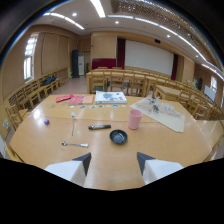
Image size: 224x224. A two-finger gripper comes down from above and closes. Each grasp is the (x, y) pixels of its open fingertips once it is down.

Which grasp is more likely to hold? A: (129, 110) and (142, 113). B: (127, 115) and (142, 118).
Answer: B

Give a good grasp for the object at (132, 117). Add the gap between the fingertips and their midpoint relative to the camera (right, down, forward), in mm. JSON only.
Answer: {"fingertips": [[127, 115], [142, 118]], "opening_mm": 90, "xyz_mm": [135, 25, 501]}

